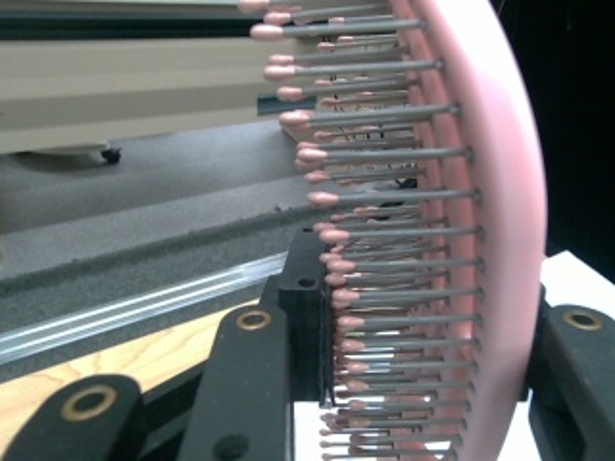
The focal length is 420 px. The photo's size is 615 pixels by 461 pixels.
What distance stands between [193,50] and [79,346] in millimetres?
824

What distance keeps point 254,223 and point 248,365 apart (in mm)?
1432

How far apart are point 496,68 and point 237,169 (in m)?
1.735

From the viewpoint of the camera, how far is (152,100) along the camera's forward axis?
120.9cm

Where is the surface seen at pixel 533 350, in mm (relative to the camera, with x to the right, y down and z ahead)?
(41, 22, 72)

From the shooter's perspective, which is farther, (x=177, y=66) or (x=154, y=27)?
(x=177, y=66)

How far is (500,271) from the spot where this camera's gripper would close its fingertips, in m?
0.050

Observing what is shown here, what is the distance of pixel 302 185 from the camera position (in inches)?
66.87

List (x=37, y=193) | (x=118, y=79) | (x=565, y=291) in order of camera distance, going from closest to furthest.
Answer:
(x=565, y=291), (x=118, y=79), (x=37, y=193)

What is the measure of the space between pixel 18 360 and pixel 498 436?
48.07 inches

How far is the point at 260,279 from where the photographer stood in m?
1.287

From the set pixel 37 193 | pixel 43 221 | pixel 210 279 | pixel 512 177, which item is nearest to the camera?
pixel 512 177

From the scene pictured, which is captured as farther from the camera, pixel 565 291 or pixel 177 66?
pixel 177 66

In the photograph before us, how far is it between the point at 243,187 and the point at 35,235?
67.8cm

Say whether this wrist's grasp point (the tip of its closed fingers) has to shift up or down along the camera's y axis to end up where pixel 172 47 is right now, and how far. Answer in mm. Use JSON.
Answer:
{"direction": "up", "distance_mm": 497}

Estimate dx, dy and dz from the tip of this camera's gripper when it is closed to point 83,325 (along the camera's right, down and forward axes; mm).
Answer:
(-589, 236, 1010)

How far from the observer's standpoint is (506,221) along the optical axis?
0.061 m

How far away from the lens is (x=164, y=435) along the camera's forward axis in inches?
2.59

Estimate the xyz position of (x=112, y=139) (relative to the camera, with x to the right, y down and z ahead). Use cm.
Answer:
(-54.1, -25.6, 122.2)

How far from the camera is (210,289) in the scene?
125.0cm

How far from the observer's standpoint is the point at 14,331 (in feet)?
3.608

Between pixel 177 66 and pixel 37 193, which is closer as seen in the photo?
pixel 177 66

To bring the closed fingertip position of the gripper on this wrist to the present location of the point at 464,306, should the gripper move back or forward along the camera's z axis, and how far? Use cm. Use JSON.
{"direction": "back", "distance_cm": 4.1}

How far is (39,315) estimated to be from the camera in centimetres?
114.1

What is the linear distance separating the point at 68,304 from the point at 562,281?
46.72 inches

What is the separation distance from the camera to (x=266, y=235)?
1.441m

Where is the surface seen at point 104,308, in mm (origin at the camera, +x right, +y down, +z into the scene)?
(-536, 208, 1166)
